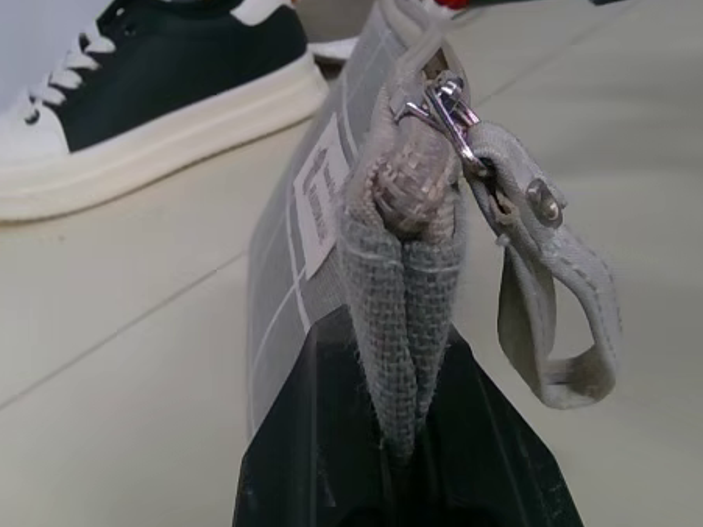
(1) what is distance of the surface at (166, 197) to the camera
[A] 179mm
[B] 376mm
Solution: B
(2) Report the depth value at the surface at (398, 223).
[A] 64mm
[B] 130mm
[C] 266mm
[D] 543mm
Solution: A
(3) Of the surface at (339, 404) and the surface at (206, 122), which one is farther from the camera?
[A] the surface at (206, 122)
[B] the surface at (339, 404)
Solution: A
(4) Taking 200mm as the threshold, is the surface at (524, 72) beyond it from the camera?
[A] No
[B] Yes
Solution: B
